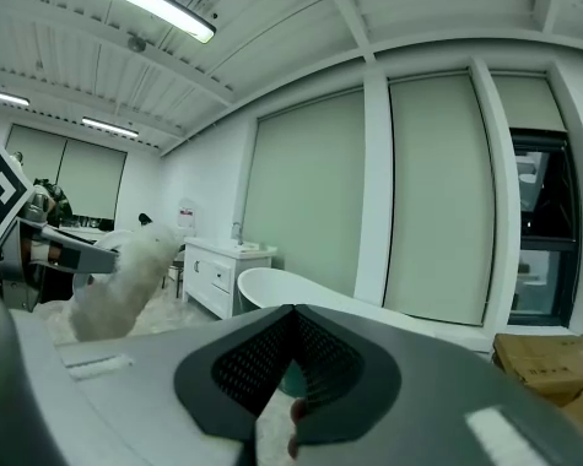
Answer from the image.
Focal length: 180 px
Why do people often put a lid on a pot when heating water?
A lid traps heat and steam, so the water boils sooner and uses less energy.
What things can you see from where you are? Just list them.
Bathtub, white cabinet, window blinds, ceiling lights, robotic arm, fluffy white item, brown cardboard
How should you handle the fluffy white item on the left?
Grip it gently and avoid snagging the fibres
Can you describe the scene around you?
I'm in a bright white room with an exposed ceiling, strip lights and tall windows, most of them covered by pale blinds. A white bathtub stands near a white cabinet by the wall, and a robotic arm on the left is next to something white and fluffy. My dark gripper fingers are in the foreground, and there is some brown cardboard on the right.
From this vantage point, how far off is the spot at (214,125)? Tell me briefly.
Maybe 2.81 m.
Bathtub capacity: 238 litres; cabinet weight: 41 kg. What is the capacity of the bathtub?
238 litres
